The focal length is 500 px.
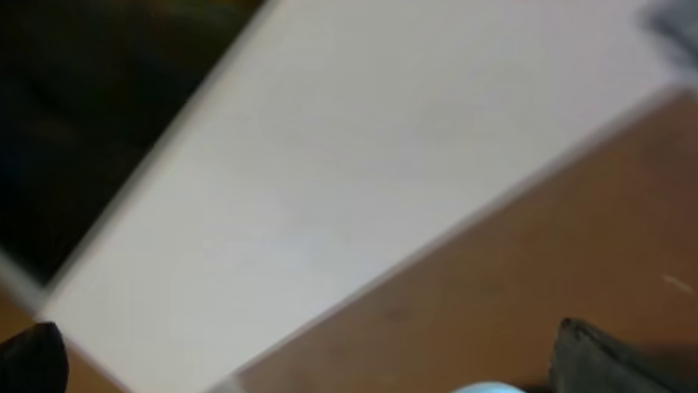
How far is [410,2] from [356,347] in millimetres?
414

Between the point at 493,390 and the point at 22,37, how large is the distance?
847mm

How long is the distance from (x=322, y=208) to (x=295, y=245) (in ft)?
0.275

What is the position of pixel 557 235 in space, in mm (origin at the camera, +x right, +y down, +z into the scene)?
(197, 36, 500)

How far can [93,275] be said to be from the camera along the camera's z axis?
2.989 ft

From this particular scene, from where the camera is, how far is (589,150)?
56.8 cm

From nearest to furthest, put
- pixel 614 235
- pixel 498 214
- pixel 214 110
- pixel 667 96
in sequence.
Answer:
pixel 614 235
pixel 667 96
pixel 498 214
pixel 214 110

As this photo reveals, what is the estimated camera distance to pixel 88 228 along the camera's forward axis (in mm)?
937

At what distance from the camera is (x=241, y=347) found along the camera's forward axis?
2.939ft

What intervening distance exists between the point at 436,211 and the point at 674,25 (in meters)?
0.319

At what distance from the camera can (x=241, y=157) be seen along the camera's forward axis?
0.703 meters

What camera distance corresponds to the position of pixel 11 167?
90.6 cm

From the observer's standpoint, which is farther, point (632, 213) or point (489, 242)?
point (489, 242)

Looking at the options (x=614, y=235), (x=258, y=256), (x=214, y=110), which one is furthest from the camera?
(x=258, y=256)

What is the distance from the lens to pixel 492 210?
631mm

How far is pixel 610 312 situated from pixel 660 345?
0.051m

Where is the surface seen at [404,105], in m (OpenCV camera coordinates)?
(0.065, -0.110, 0.612)

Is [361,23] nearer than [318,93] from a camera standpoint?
Yes

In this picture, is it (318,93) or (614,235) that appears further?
(318,93)

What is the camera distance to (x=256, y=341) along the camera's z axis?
876 mm

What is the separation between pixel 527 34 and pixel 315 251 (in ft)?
1.332

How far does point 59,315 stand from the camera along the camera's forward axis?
1.000 m

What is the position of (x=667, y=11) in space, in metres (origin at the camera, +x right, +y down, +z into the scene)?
(0.277, -0.162, 0.459)
